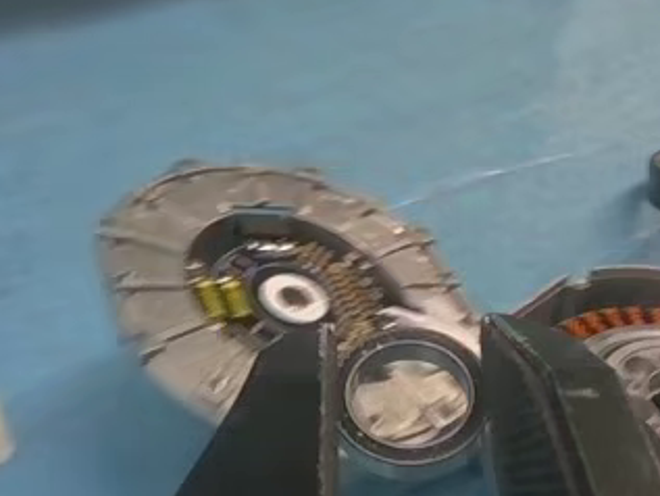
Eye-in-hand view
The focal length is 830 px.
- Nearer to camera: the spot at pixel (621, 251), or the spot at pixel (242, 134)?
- The spot at pixel (621, 251).
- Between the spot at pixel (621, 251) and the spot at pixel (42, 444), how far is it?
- 20.5 centimetres.
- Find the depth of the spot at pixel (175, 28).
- 46.5 centimetres.
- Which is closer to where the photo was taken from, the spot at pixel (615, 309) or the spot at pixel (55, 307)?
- The spot at pixel (615, 309).
